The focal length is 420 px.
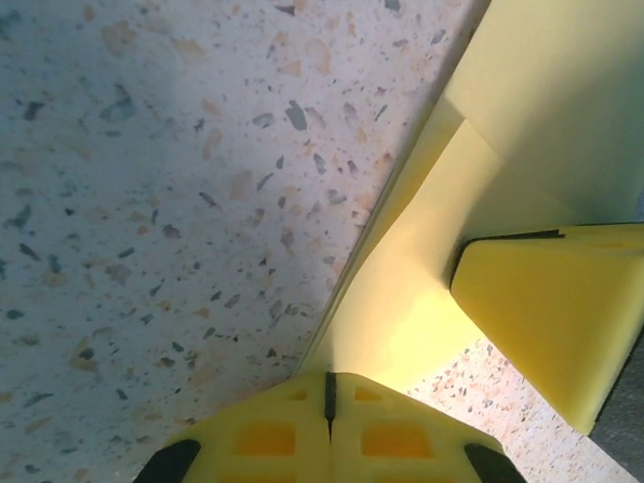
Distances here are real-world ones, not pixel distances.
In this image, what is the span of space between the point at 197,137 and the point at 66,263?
0.03 m

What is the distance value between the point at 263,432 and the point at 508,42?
9.1 centimetres

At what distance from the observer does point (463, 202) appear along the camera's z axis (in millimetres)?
96

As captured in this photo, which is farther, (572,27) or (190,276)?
(572,27)

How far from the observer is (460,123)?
8.9cm

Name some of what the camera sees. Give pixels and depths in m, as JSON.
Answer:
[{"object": "sheet", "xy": [541, 104], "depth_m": 0.099}]

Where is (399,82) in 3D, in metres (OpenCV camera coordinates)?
(0.014, -0.030, 0.079)

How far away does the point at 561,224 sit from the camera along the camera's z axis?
4.70 inches

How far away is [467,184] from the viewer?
0.10 meters

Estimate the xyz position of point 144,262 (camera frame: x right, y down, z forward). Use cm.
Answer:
(-2.8, 0.3, 6.6)

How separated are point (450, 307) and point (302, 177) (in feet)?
0.18

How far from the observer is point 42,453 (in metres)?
0.07

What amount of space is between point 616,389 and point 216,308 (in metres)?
0.07

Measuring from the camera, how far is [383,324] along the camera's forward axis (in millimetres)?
97

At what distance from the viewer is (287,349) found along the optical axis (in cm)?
8.6

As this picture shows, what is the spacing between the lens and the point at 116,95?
0.188ft

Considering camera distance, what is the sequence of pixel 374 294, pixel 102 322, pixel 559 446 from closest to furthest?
pixel 102 322
pixel 374 294
pixel 559 446

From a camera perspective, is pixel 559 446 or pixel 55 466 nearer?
pixel 55 466
